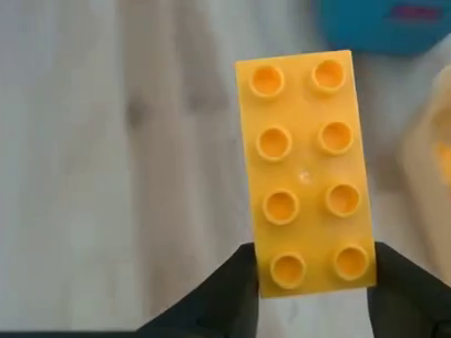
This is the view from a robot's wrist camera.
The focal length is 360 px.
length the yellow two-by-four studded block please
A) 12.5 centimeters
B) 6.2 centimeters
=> B
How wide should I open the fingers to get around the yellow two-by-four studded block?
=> 3.0 centimeters
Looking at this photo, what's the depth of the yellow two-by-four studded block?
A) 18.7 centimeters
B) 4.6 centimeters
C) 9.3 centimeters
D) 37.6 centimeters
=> C
